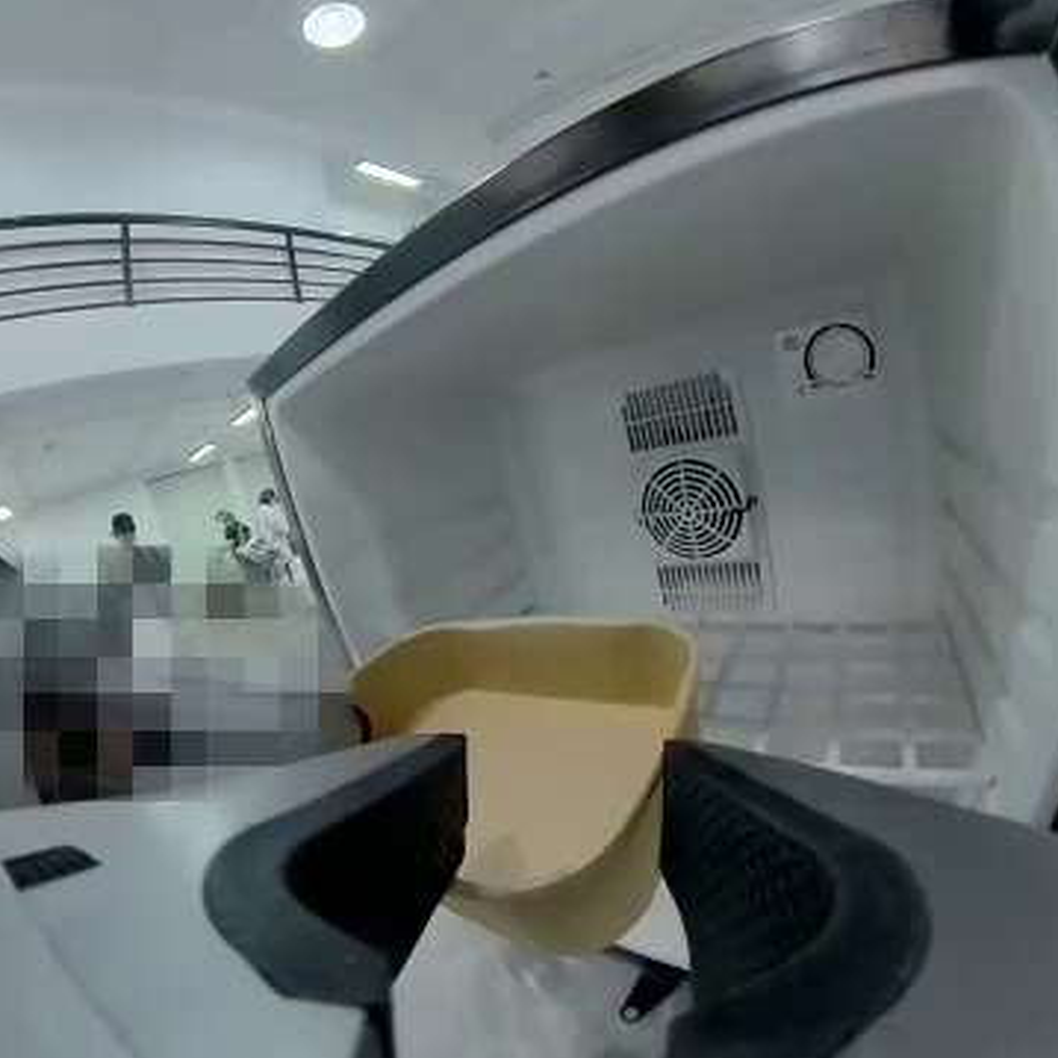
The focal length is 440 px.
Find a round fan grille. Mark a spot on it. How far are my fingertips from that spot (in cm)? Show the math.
Where the fingertips would meet: pixel (531, 734), depth ≈ 10.7 cm
Round fan grille: pixel (702, 502), depth ≈ 32.6 cm
Forward = object depth - fingertip depth = 32.6 - 10.7 = 21.9 cm
Right of the fingertips ≈ 11.5 cm
Down from the fingertips ≈ -7.1 cm
Distance = √(forward² + right² + down²) = √(21.9² + 11.5² + (-7.1)²) = 25.7 cm
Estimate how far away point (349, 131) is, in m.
3.702
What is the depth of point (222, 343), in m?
2.982
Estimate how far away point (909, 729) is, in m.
0.170
